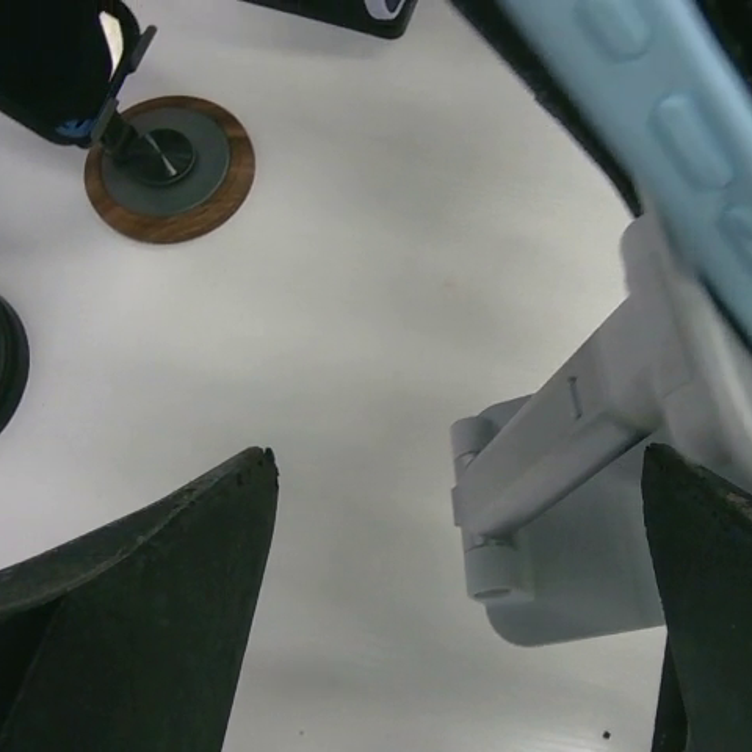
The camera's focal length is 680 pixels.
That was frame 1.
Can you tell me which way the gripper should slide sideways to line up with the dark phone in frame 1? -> left
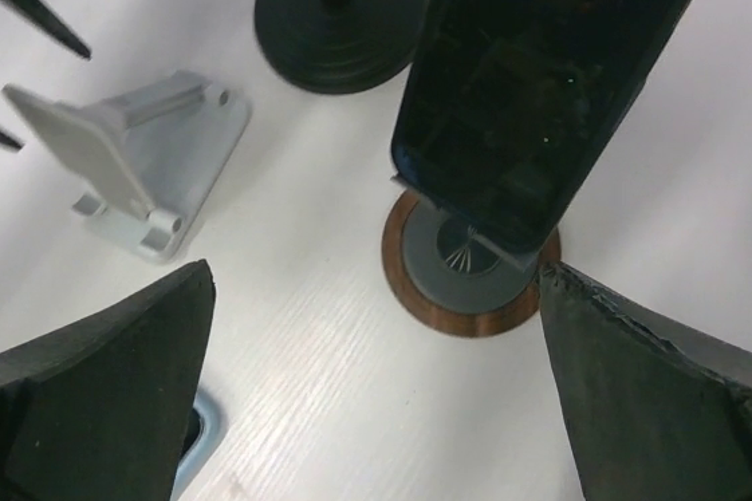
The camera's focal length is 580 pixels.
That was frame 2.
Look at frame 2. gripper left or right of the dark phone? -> left
